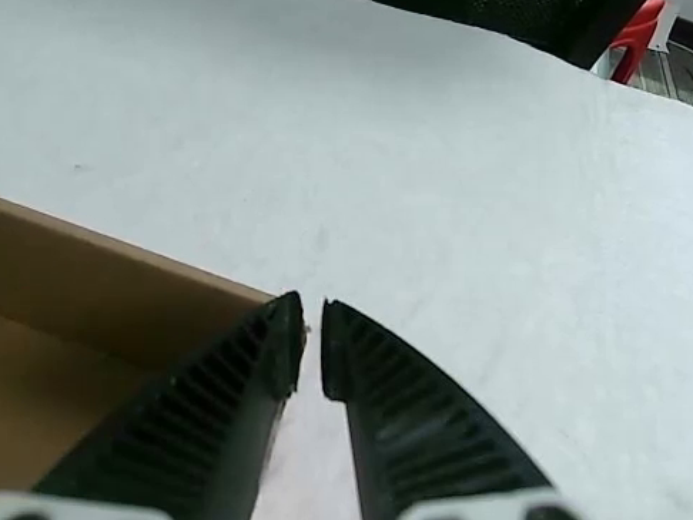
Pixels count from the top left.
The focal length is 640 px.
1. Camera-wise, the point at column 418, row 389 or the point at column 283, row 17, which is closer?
the point at column 418, row 389
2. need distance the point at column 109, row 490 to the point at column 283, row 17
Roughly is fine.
29 cm
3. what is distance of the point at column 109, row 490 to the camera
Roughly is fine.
8 cm
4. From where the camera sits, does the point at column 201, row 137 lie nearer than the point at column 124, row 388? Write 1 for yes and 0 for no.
0
